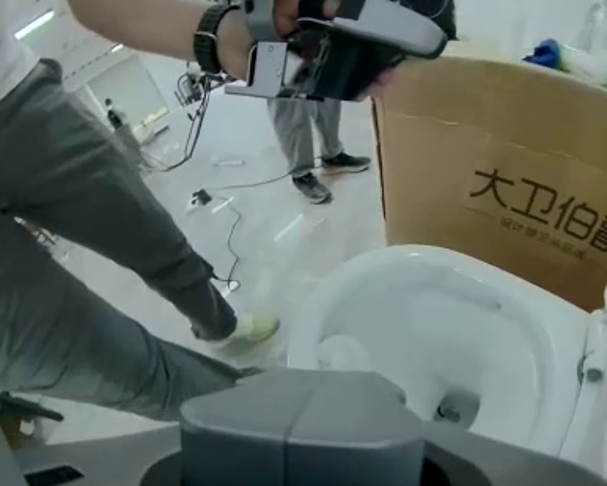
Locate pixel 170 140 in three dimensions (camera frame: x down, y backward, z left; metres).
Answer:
(-1.503, -3.171, 1.871)

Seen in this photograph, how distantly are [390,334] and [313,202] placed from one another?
3.183 ft

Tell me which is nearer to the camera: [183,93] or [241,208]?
[241,208]

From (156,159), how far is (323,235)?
2.895 m

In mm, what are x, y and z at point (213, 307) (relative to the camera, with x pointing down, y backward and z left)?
(190, -690, 281)

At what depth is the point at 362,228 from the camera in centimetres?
102.2

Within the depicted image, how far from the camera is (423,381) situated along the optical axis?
384 millimetres

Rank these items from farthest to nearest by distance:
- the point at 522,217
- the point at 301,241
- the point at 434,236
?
the point at 301,241 > the point at 434,236 > the point at 522,217

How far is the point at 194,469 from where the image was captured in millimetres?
49

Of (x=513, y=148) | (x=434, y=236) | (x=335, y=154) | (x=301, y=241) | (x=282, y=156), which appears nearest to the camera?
(x=513, y=148)

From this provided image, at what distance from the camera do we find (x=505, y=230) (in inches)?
16.41

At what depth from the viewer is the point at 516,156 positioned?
13.02 inches

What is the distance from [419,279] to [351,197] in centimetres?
88.9

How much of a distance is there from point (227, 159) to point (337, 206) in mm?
1393

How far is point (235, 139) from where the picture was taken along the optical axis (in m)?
2.426

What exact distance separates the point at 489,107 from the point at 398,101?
0.174 metres

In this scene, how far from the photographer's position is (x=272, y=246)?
1.138 m

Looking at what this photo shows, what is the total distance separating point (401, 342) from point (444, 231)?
0.318 m

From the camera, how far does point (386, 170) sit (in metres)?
0.578

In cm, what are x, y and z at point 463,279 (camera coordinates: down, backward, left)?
(4.8, -32.5, -25.1)

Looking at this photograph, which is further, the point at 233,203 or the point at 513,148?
the point at 233,203

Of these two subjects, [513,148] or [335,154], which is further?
[335,154]

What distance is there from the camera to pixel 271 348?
0.762m
